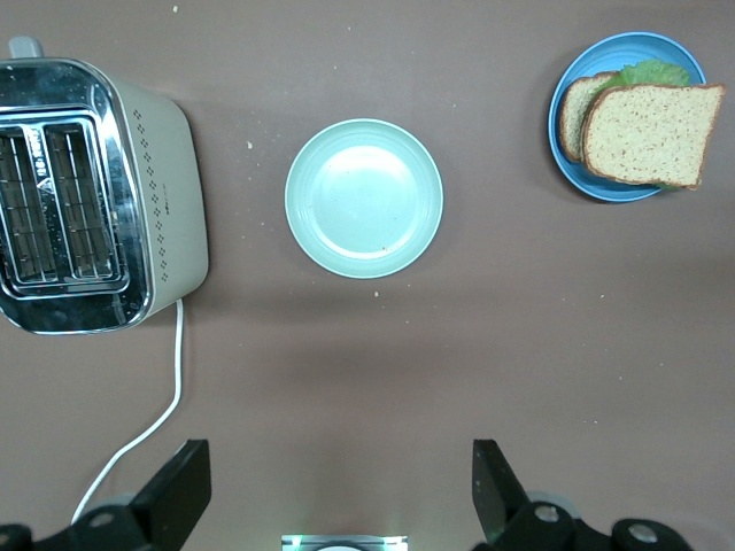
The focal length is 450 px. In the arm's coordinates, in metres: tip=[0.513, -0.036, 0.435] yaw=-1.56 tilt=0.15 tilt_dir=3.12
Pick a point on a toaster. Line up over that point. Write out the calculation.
Toaster: at (103, 232)
Where the gripper would land: (365, 250)
Gap right in the image ≈ -0.239 m
Gap up in the image ≈ 0.051 m
Image right, in the arm's axes = (cos(yaw), sin(yaw)) = (cos(-1.56), sin(-1.56)) = (0.011, -1.000)
Image up, in the arm's axes = (-sin(yaw), cos(yaw)) = (1.000, 0.011)
Move = gap right × image right + gap up × image up = -0.239 × (0.011, -1.000) + 0.051 × (1.000, 0.011) = (0.048, 0.240) m
New position = tip + move = (0.513, -0.036) + (0.048, 0.240) = (0.561, 0.204) m
Distance to move = √(0.048² + 0.240²) = 0.245 m
Lined up before the move (within 0.02 m)? 0.245 ≥ 0.02, so no
